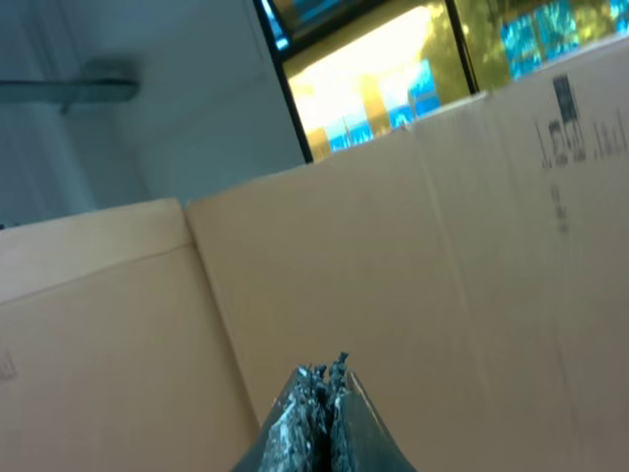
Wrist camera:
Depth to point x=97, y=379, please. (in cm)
about 99.1 cm
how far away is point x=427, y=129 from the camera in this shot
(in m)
about 0.717 m
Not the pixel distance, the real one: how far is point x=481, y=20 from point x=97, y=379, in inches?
about 99.7 in
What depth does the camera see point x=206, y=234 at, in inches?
about 45.0 in
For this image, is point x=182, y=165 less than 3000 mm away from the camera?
no
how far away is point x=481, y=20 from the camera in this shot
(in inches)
about 93.1 in
